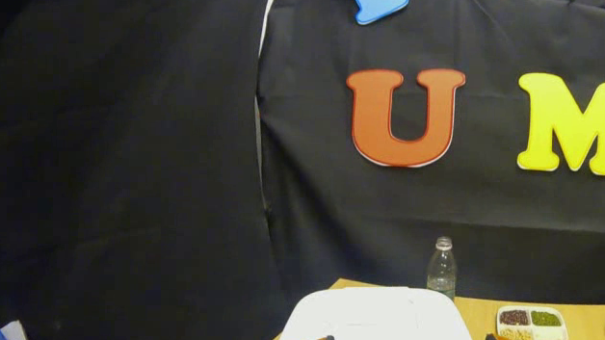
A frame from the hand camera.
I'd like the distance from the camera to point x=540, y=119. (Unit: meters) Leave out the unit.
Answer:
0.585
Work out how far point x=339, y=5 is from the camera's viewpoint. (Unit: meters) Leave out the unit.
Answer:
0.843
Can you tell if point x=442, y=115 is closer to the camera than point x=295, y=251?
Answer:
yes
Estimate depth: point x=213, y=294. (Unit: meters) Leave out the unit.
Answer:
0.804
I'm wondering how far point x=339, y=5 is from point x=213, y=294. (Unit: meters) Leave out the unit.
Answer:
1.020
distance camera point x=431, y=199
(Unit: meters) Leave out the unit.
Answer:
0.741
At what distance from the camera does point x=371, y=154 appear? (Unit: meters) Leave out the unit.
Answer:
0.813
